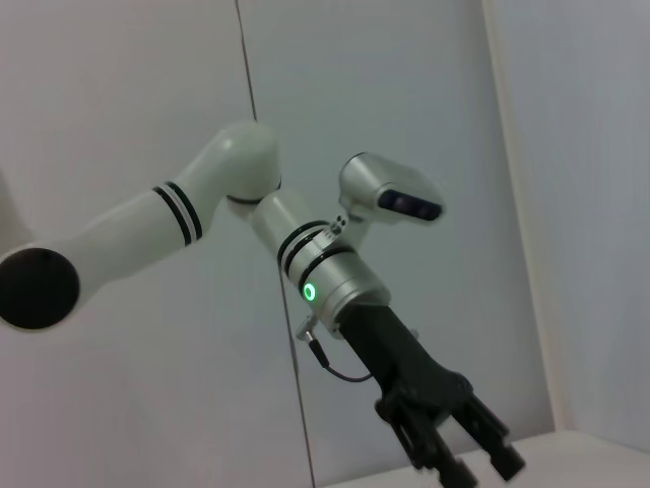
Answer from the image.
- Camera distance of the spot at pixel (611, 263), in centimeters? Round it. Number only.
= 77
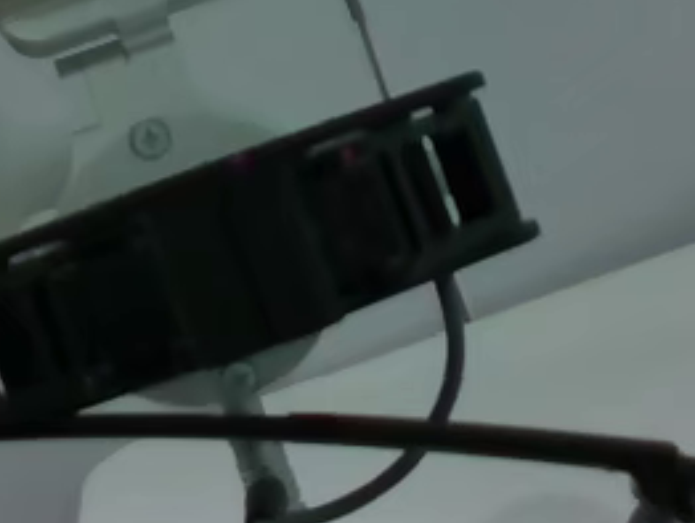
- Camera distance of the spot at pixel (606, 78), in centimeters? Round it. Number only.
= 77
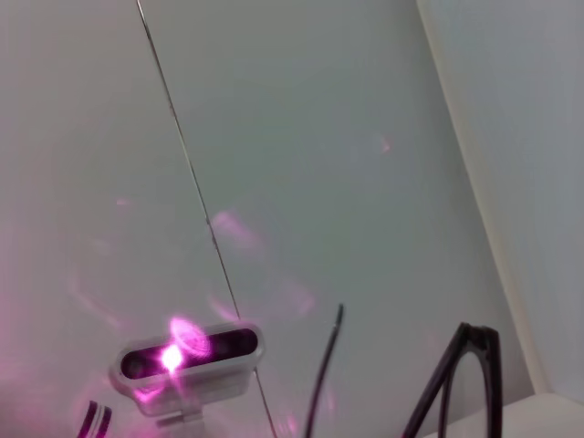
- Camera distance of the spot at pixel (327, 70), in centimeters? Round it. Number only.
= 75
